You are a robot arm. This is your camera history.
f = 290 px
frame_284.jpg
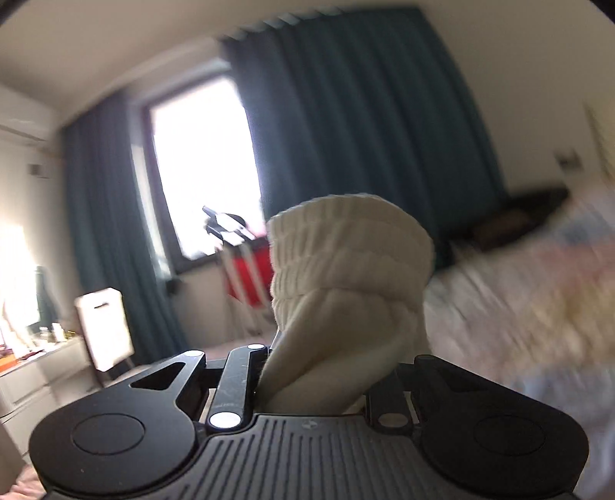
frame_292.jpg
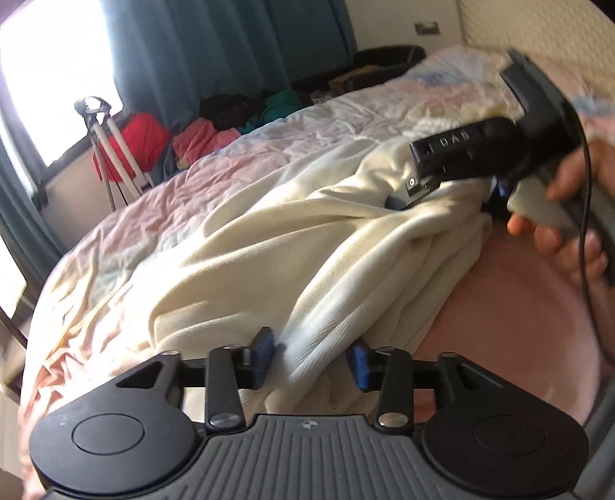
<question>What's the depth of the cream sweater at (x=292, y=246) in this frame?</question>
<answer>0.17 m</answer>
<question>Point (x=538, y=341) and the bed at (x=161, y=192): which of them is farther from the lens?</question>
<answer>the bed at (x=161, y=192)</answer>
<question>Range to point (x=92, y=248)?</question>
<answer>0.45 m</answer>
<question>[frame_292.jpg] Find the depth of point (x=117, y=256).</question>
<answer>0.42 m</answer>
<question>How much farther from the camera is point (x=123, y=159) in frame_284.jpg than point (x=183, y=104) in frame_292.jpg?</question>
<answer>0.28 m</answer>
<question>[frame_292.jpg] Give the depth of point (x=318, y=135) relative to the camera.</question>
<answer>0.57 m</answer>
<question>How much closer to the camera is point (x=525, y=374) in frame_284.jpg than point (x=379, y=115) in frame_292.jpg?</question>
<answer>0.32 m</answer>
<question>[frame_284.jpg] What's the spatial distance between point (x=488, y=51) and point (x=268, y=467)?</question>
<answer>2.06 m</answer>
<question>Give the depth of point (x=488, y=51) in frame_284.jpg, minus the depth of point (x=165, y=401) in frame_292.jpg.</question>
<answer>1.05 m</answer>
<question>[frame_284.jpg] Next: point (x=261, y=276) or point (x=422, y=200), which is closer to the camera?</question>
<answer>point (x=261, y=276)</answer>
